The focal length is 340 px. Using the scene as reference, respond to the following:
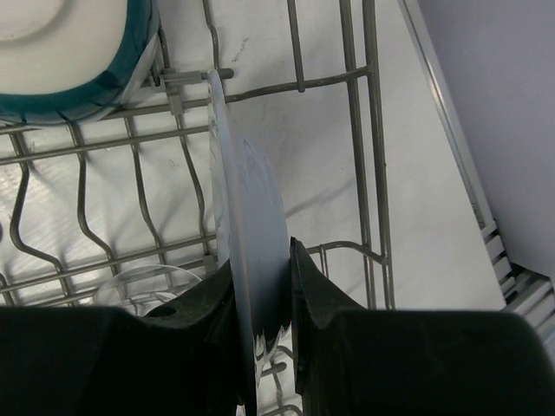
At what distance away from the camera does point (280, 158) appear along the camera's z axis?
237 millimetres

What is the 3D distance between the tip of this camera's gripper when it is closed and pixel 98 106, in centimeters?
10.6

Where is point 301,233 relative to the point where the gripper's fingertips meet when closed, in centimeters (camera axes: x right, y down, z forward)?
(1.8, 0.2, 10.4)

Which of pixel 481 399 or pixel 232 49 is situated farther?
pixel 232 49

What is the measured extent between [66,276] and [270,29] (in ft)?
0.655

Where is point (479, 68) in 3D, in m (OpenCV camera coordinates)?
(0.155, -0.110, 0.269)

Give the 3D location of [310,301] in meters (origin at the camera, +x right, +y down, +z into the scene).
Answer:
(0.006, 0.023, 0.081)

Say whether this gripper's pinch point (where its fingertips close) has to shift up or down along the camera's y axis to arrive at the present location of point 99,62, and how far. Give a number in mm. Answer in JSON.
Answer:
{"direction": "up", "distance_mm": 78}

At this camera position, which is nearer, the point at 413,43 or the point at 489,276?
the point at 413,43

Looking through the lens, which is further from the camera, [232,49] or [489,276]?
[489,276]

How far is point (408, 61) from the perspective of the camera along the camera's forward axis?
0.841 ft

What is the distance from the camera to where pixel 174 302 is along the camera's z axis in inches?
3.16

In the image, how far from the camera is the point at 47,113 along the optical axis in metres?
0.148

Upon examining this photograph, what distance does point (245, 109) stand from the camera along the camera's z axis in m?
0.222

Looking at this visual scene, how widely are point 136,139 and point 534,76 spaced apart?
27.4cm

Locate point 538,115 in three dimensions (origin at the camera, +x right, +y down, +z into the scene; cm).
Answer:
(19.1, -6.8, 25.4)

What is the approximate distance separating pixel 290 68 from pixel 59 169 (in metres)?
0.155

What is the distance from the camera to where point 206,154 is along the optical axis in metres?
0.219

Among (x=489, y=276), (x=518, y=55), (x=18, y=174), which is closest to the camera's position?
(x=18, y=174)

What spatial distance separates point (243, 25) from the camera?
211 millimetres

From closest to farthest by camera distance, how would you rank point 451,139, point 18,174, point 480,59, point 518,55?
point 18,174 → point 518,55 → point 480,59 → point 451,139

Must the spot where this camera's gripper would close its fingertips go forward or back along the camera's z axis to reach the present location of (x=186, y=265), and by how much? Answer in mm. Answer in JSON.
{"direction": "forward", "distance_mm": 78}

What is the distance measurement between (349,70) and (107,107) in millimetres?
159

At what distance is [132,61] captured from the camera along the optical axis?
153 millimetres

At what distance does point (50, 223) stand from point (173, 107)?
3.90 inches

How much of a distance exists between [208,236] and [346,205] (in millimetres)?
106

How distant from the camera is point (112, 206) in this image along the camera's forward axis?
0.681ft
